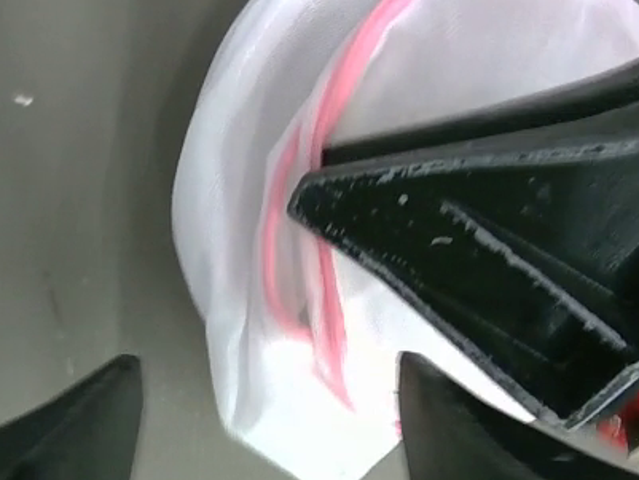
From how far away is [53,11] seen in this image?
0.17 meters

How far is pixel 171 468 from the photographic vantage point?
20.4 cm

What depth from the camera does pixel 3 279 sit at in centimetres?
16.6

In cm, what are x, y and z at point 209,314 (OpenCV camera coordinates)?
(-2.9, 2.0, 16.2)

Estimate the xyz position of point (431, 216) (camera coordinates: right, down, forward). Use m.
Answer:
(0.024, -0.005, 0.138)

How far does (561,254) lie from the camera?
5.23 inches

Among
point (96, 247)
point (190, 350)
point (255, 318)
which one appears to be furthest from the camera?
point (190, 350)

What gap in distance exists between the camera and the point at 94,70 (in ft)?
0.57

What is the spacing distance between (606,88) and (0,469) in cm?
13.2

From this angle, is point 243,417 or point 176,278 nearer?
point 243,417

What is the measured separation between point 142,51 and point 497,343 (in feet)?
0.41

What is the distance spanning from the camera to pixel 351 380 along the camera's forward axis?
0.17 meters

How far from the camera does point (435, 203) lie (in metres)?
0.14

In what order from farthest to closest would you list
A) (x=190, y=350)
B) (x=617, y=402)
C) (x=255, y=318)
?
(x=190, y=350) > (x=255, y=318) > (x=617, y=402)

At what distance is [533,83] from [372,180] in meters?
0.07

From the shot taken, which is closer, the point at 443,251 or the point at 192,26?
the point at 443,251

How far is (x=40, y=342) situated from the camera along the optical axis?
6.85 inches

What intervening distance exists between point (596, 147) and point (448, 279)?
0.04 metres

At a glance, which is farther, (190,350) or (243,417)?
(190,350)

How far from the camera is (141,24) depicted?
0.588 ft

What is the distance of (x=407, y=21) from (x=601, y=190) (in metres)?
0.07

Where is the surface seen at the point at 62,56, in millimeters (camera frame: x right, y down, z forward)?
(-70, -50, 168)
